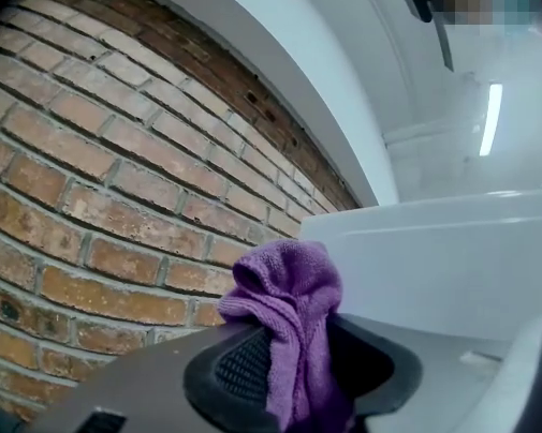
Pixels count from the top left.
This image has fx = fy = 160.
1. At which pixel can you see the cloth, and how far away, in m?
(292, 330), 0.071 metres
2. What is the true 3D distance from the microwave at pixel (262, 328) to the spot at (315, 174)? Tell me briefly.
The camera can't see the microwave from here.
